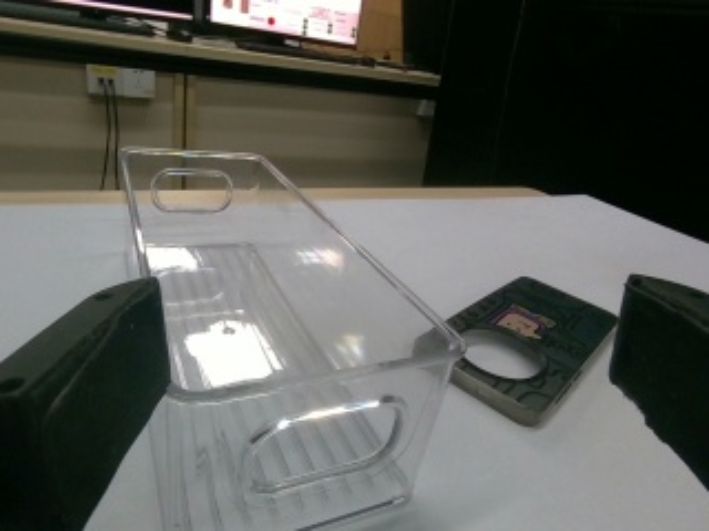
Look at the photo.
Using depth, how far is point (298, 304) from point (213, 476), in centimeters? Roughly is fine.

16

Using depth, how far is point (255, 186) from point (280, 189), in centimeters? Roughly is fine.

5

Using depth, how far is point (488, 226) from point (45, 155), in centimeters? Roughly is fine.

126

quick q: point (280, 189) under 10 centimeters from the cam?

no

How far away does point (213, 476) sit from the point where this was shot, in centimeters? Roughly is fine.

14

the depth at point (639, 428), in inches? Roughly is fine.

10

